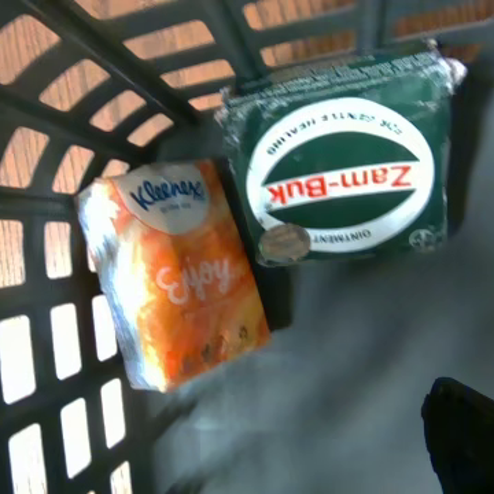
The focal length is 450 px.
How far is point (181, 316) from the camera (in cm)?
14.3
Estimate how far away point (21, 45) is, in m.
0.106
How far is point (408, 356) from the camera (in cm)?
16.9
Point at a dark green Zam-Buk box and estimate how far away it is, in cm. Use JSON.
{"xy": [335, 125], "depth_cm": 12.7}
